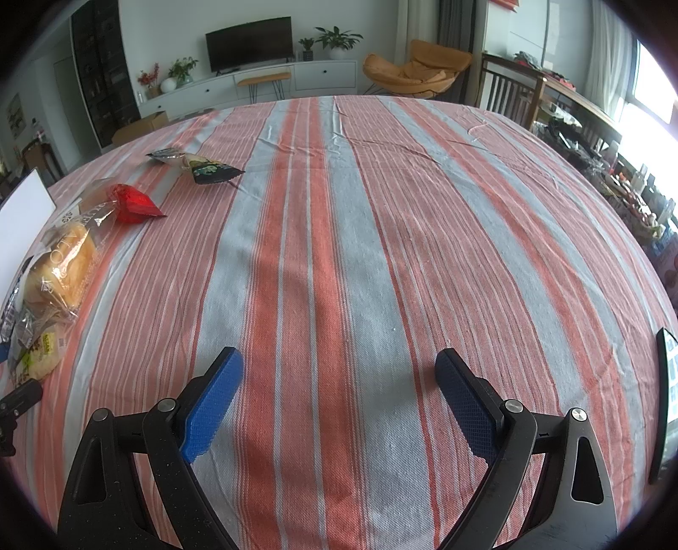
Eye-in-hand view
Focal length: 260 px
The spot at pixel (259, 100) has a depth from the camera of 210.9 cm.
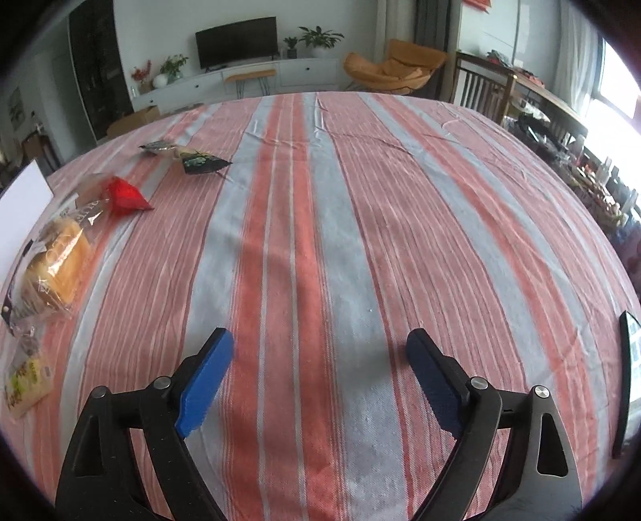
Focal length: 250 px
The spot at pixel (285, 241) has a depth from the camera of 16.1 cm.
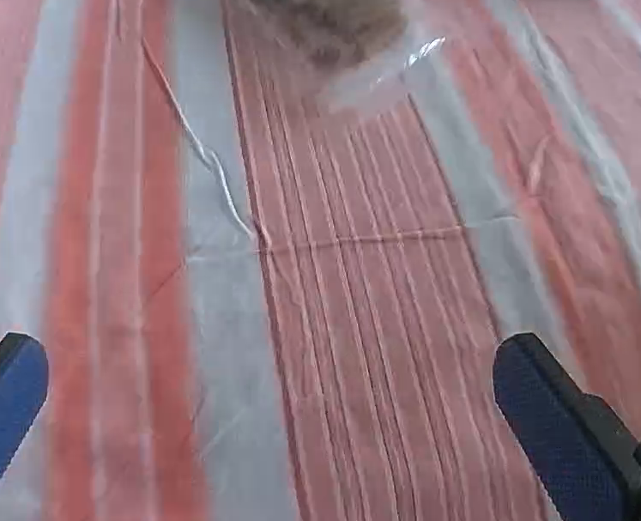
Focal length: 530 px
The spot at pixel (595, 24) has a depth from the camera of 30.7 cm.
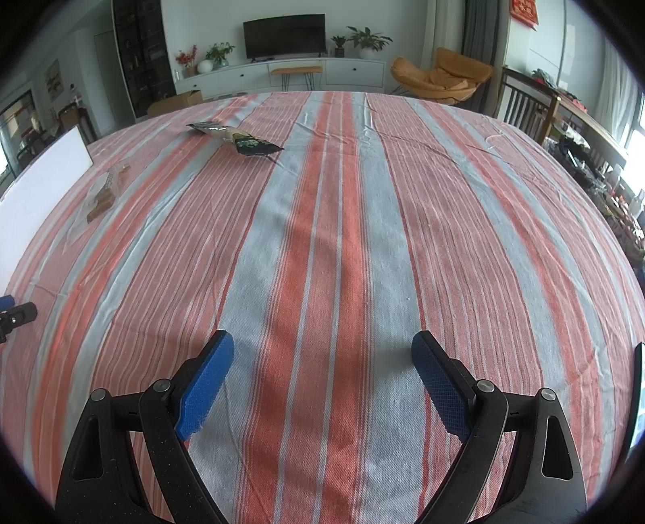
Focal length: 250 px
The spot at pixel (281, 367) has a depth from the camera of 11.7 cm.
